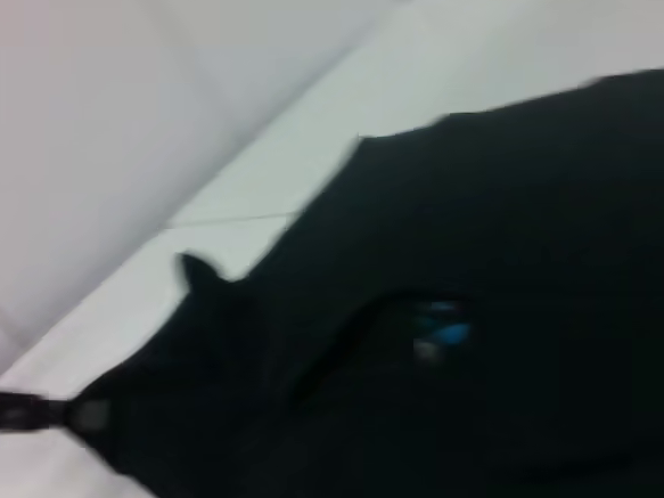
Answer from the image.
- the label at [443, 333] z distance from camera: 404 mm
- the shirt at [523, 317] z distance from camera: 377 mm
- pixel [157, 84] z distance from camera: 899 mm
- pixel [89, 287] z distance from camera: 862 mm
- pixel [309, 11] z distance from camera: 1038 mm
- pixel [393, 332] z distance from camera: 429 mm
